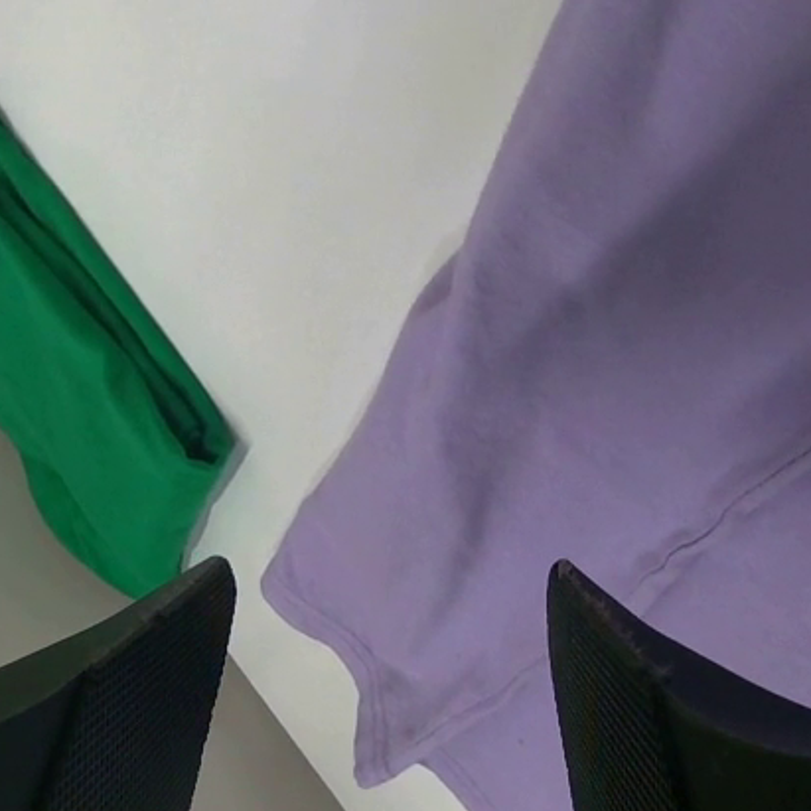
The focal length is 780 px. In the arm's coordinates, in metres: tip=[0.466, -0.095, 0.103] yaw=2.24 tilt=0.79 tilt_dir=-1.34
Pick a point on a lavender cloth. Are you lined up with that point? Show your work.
Lavender cloth: at (721, 364)
Where the gripper would land if it went straight down: (610, 418)
Offset right in the picture ≈ 0.026 m
Offset up in the picture ≈ 0.023 m
Picture right, in the arm's axes = (cos(yaw), sin(yaw)) = (cos(2.24), sin(2.24)) = (-0.620, 0.784)
Picture up, in the arm's axes = (-sin(yaw), cos(yaw)) = (-0.784, -0.620)
Move = offset right * picture right + offset up * picture up = 0.026 * (-0.620, 0.784) + 0.023 * (-0.784, -0.620) = (-0.034, 0.006) m
New position = tip + move = (0.466, -0.095) + (-0.034, 0.006) = (0.432, -0.089) m
Length of the move = sqrt((-0.034)^2 + 0.006^2) = 0.035 m
Lined up (within 0.02 m)? 0.035 >= 0.02, so no
